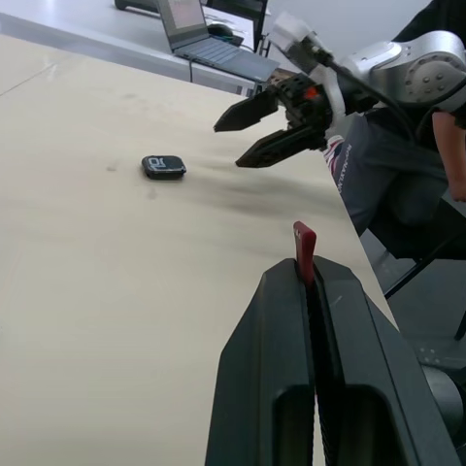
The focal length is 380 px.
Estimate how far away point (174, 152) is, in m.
0.417
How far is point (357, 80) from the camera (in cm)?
33.8
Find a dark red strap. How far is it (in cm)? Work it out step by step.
Position in the image: (304, 235)
Opposite edges: (304, 225), (309, 284)
Apparent span = √((309 - 304)² + (284 - 225)²) = 59 px
Physical span ≈ 1.3 cm
Depth = focal length × physical span / apparent span = 380 × 1.3 / 59 = 8.4 cm
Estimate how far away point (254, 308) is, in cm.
7.5
